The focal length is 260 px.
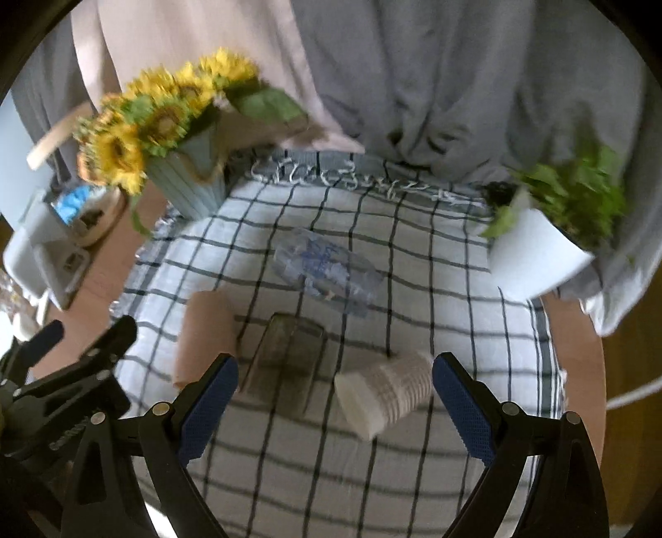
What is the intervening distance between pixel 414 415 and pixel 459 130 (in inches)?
15.22

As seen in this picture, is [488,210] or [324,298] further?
[488,210]

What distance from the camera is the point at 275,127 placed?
0.405 metres

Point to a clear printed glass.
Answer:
[327,273]

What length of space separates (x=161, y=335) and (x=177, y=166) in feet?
0.767

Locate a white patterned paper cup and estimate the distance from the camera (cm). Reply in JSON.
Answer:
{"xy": [389, 389], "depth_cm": 20.6}

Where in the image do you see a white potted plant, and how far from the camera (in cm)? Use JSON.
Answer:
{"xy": [546, 248], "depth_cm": 22.3}

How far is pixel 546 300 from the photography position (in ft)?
1.069

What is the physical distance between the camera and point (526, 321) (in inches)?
11.98

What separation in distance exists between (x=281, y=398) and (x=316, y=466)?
8.6 centimetres

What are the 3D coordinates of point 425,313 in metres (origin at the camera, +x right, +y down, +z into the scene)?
(0.121, 0.037, 0.314)

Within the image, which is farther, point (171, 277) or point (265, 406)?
point (171, 277)

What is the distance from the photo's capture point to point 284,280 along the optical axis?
33.4cm

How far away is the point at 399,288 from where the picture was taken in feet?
1.091

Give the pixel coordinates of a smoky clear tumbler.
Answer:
[286,360]

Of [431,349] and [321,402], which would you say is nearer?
[321,402]

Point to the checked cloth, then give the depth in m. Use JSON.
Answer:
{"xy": [414, 265], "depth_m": 0.352}

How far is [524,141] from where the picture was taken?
0.274m

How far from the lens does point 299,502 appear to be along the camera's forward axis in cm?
19.5

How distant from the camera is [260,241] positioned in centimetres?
37.0

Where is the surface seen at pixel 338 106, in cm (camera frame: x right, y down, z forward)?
(1.0, -31.6, 37.5)

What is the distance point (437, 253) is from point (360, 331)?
0.581 feet
